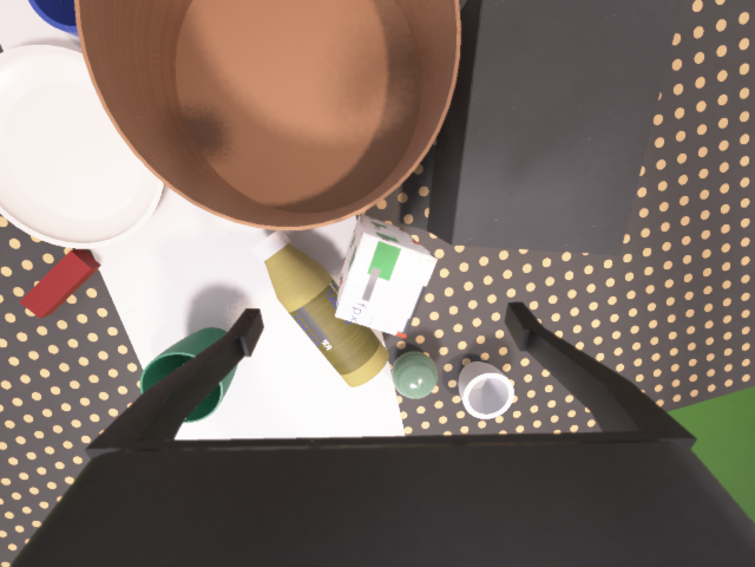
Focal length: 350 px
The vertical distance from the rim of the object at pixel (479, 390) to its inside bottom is 3.3 centimeters.
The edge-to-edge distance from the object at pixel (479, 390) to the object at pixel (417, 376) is 2.3 centimeters.
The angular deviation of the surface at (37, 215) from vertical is 66 degrees.
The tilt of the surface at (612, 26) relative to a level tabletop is 0 degrees.
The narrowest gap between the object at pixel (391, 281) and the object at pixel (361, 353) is 1.3 centimeters.
